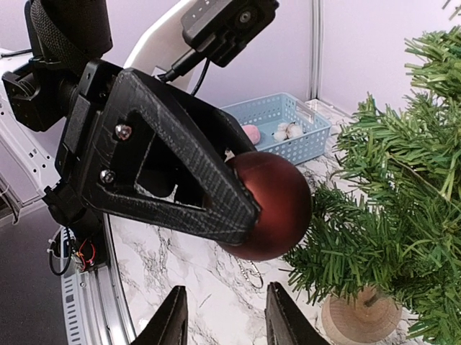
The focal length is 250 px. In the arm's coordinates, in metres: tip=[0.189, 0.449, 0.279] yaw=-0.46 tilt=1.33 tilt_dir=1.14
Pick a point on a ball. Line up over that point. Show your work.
Ball: pixel (270, 205)
Spot straight below the gripper: below the image
Offset right in the image ≈ 0.020 m
Offset up in the image ≈ 0.019 m
Image right, in the arm's axes = (cos(yaw), sin(yaw)) = (cos(-0.46), sin(-0.46)) = (0.896, -0.444)
Image up, in the arm's axes = (-sin(yaw), cos(yaw)) = (0.444, 0.896)
Move = offset right × image right + offset up × image up = 0.020 × (0.896, -0.444) + 0.019 × (0.444, 0.896) = (0.026, 0.008) m
Goal = tip + move = (0.189, 0.449) + (0.026, 0.008) = (0.215, 0.457) m
Distance to move = √(0.026² + 0.008²) = 0.027 m
Already lined up (within 0.02 m)? 0.027 ≥ 0.02, so no
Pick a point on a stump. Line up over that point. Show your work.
Stump: pixel (360, 316)
Spot straight below the gripper: below the image
Offset right in the image ≈ 0.145 m
Offset up in the image ≈ 0.029 m
Image right, in the arm's axes = (cos(yaw), sin(yaw)) = (cos(-0.46), sin(-0.46)) = (0.896, -0.444)
Image up, in the arm's axes = (-sin(yaw), cos(yaw)) = (0.444, 0.896)
Move = offset right × image right + offset up × image up = 0.145 × (0.896, -0.444) + 0.029 × (0.444, 0.896) = (0.143, -0.038) m
Goal = tip + move = (0.189, 0.449) + (0.143, -0.038) = (0.332, 0.411) m
Distance to move = √(0.143² + (-0.038)²) = 0.148 m
Already lined up (within 0.02 m)? 0.148 ≥ 0.02, so no
